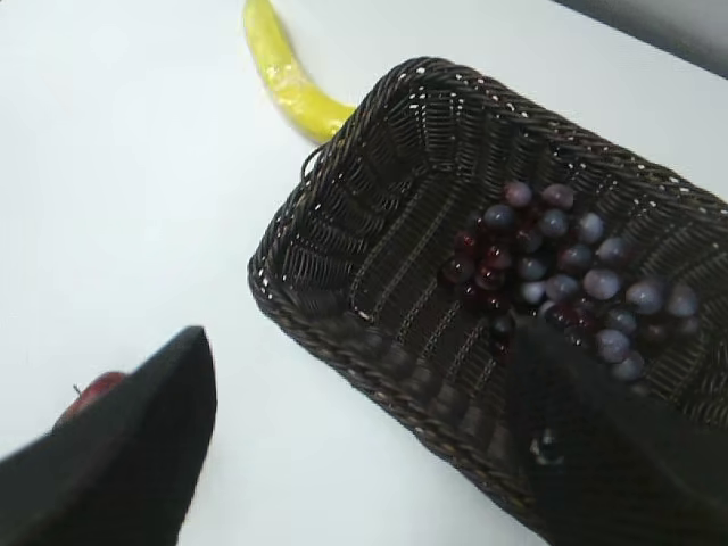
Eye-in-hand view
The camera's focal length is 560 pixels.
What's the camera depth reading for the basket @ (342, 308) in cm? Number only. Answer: 39.7
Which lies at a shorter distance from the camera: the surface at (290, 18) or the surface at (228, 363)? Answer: surface at (228, 363)
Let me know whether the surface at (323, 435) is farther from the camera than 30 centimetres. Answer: Yes.
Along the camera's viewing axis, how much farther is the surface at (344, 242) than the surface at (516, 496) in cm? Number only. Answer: 13.6
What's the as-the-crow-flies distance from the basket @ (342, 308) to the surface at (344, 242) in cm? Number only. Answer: 4.7
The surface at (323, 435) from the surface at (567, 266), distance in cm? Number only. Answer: 19.8
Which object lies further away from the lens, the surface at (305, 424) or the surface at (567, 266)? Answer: surface at (305, 424)
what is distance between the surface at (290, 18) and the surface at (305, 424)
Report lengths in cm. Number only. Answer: 37.8
